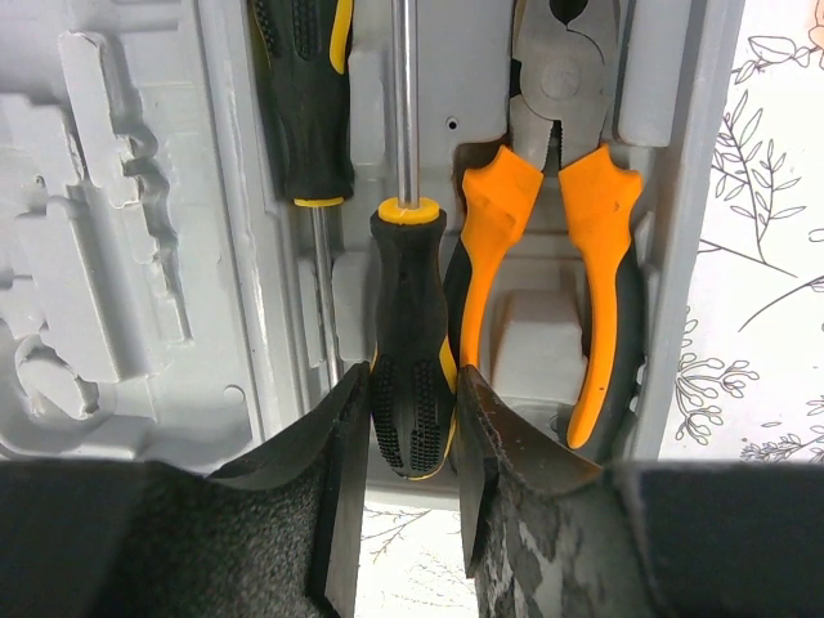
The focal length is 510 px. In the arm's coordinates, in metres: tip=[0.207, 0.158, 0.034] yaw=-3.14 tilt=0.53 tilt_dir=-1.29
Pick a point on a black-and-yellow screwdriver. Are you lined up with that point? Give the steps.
Black-and-yellow screwdriver: at (307, 103)
Going straight down, the gripper lands at: (414, 377)
Error right in the image ≈ -0.028 m
Error up in the image ≈ 0.075 m
Image right, in the arm's axes = (cos(yaw), sin(yaw)) = (cos(-3.14), sin(-3.14)) = (-1.000, -0.002)
Image up, in the arm's axes = (-sin(yaw), cos(yaw)) = (0.002, -1.000)
Move = error right × image right + error up × image up = -0.028 × (-1.000, -0.002) + 0.075 × (0.002, -1.000) = (0.028, -0.075) m
Goal = tip + move = (0.207, 0.158) + (0.028, -0.075) = (0.235, 0.083) m
Length of the move = √(0.028² + (-0.075)²) = 0.080 m
Lined up (within 0.02 m)? 0.080 ≥ 0.02, so no
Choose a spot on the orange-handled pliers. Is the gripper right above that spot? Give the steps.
Orange-handled pliers: at (573, 219)
Going straight down, the gripper lands at: (414, 377)
Error right in the image ≈ 0.041 m
Error up in the image ≈ 0.047 m
Image right, in the arm's axes = (cos(yaw), sin(yaw)) = (cos(-3.14), sin(-3.14)) = (-1.000, -0.002)
Image up, in the arm's axes = (-sin(yaw), cos(yaw)) = (0.002, -1.000)
Move = error right × image right + error up × image up = 0.041 × (-1.000, -0.002) + 0.047 × (0.002, -1.000) = (-0.041, -0.047) m
Goal = tip + move = (0.207, 0.158) + (-0.041, -0.047) = (0.166, 0.111) m
Length of the move = √((-0.041)² + (-0.047)²) = 0.062 m
Lined up (within 0.02 m)? 0.062 ≥ 0.02, so no
